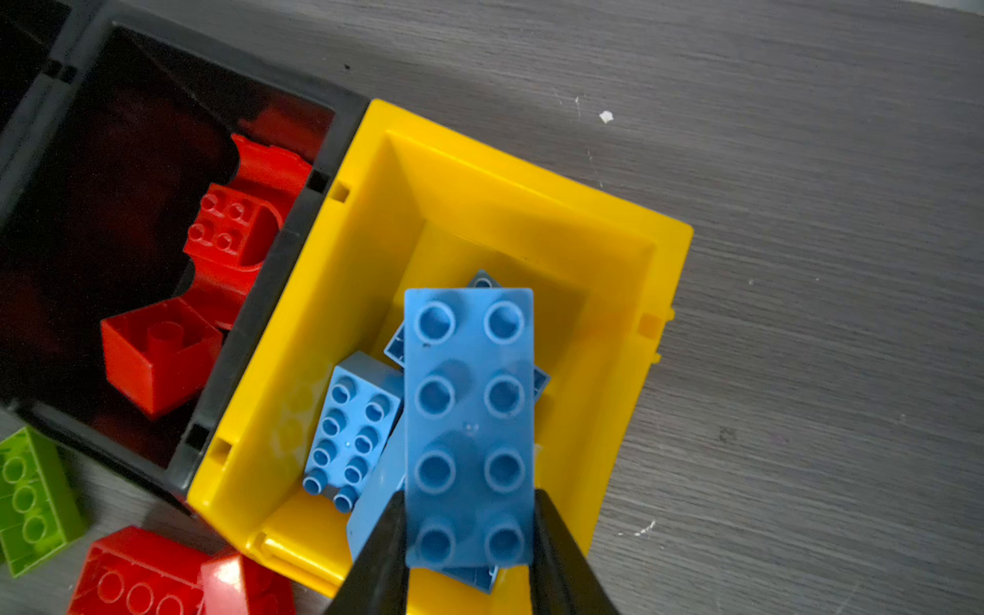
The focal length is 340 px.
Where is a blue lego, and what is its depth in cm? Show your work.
Location: (469, 327)
Opposite edges: (406, 428), (533, 428)
Size in the image = 533 − 406 = 127 px
Real size ≈ 3.0 cm
Depth = focal length × real size ÷ size in the image = 340 × 3.0 ÷ 127 = 8.0 cm
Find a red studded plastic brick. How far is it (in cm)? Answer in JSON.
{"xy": [138, 577], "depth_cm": 16.8}
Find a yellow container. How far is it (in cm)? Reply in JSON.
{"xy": [435, 208], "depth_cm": 17.0}
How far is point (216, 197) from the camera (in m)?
0.181
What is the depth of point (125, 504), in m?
0.192
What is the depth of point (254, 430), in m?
0.114
